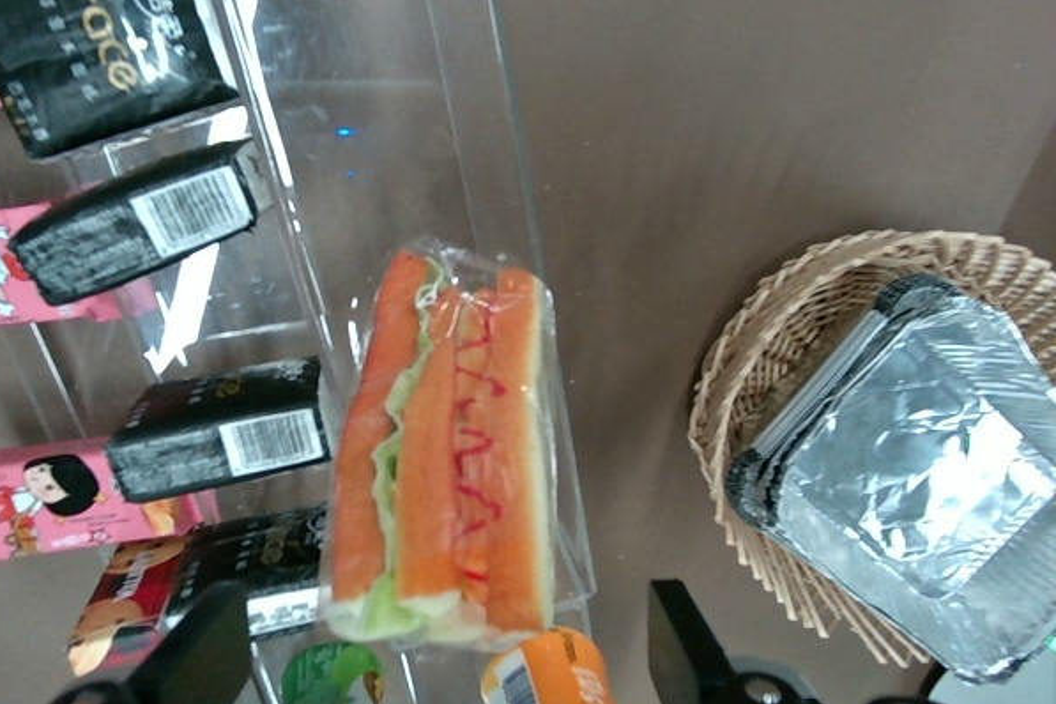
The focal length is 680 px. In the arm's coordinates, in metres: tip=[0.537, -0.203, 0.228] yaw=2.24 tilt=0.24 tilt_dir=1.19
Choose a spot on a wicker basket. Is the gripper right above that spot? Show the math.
Wicker basket: at (756, 338)
Spot straight below the gripper: (454, 587)
Error right in the picture: about 0.164 m
Error up in the picture: about -0.010 m (measured parallel to the ground, though from here the point appears above the landing spot)
Picture right, in the arm's axes = (cos(yaw), sin(yaw)) = (cos(2.24), sin(2.24)) = (-0.620, 0.784)
Picture up, in the arm's axes = (-sin(yaw), cos(yaw)) = (-0.784, -0.620)
Move = error right * picture right + error up * picture up = 0.164 * (-0.620, 0.784) + (-0.010) * (-0.784, -0.620) = (-0.094, 0.135) m
New position = tip + move = (0.537, -0.203) + (-0.094, 0.135) = (0.443, -0.068) m
Distance to move = sqrt((-0.094)^2 + 0.135^2) = 0.165 m
Lined up (within 0.02 m)? 0.165 >= 0.02, so no
